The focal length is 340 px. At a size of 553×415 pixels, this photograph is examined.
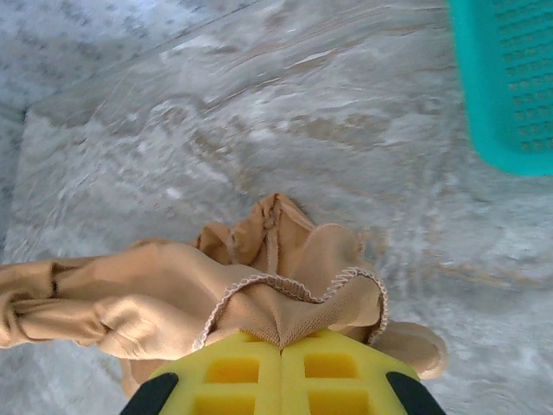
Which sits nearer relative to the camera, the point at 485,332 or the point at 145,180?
the point at 485,332

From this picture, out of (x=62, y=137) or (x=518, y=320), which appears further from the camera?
(x=62, y=137)

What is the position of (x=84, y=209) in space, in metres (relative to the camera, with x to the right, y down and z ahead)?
(-0.328, 0.003, 0.568)

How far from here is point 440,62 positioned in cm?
35.0

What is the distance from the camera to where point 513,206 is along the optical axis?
295mm

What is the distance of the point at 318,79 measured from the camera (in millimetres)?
413

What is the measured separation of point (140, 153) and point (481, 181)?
0.47 meters

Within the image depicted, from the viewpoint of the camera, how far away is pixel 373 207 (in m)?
0.35

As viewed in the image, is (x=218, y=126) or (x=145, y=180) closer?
(x=218, y=126)

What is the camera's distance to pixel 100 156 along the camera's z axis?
0.58 metres

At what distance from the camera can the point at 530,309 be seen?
27.5 cm

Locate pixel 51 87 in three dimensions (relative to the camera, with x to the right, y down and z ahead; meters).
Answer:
(-0.472, -0.251, 0.696)

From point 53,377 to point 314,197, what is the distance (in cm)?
49.5

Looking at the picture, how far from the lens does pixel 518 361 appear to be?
0.893 feet

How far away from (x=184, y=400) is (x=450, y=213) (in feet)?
1.04

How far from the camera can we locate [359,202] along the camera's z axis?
14.10 inches

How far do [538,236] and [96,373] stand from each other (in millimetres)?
562
